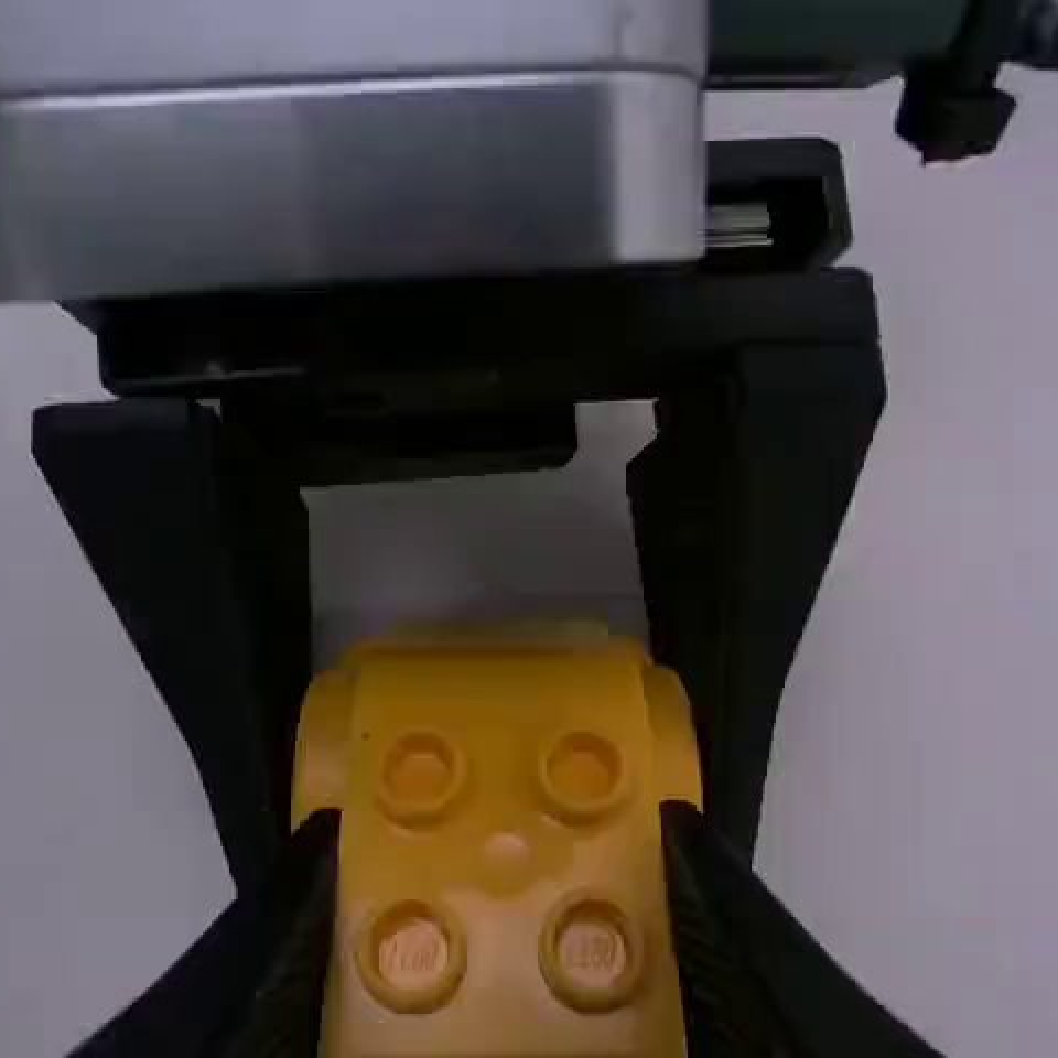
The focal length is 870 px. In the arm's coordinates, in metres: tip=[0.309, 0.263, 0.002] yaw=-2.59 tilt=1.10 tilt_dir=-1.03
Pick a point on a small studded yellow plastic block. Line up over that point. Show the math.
Small studded yellow plastic block: pixel (499, 765)
Where the gripper would land: (511, 856)
Gap right in the image ≈ -0.001 m
Gap up in the image ≈ 0.006 m
Image right, in the arm's axes = (cos(yaw), sin(yaw)) = (cos(-2.59), sin(-2.59)) = (-0.852, -0.524)
Image up, in the arm's axes = (-sin(yaw), cos(yaw)) = (0.524, -0.852)
Move = gap right · image right + gap up · image up = -0.001 · (-0.852, -0.524) + 0.006 · (0.524, -0.852) = (0.004, -0.005) m
New position = tip + move = (0.309, 0.263) + (0.004, -0.005) = (0.313, 0.258) m
Length of the move = √(0.004² + (-0.005)²) = 0.006 m
Lined up before moving (within 0.02 m)? 0.006 < 0.02, so yes
